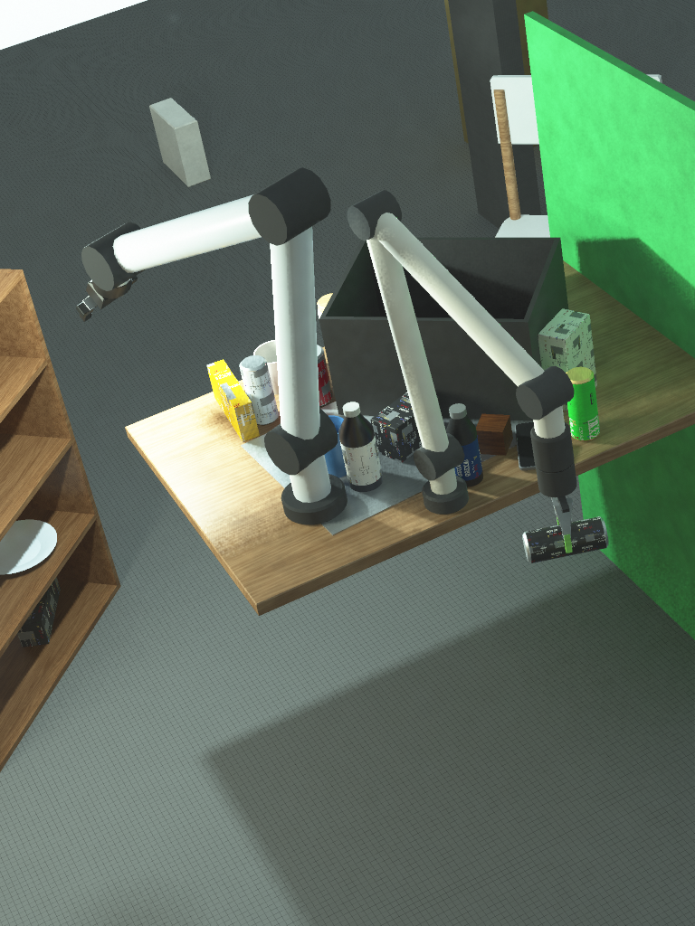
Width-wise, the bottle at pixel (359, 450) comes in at 0.06 meters.
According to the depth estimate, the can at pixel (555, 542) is 3.02 meters from the camera.
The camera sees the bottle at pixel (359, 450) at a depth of 3.33 meters.
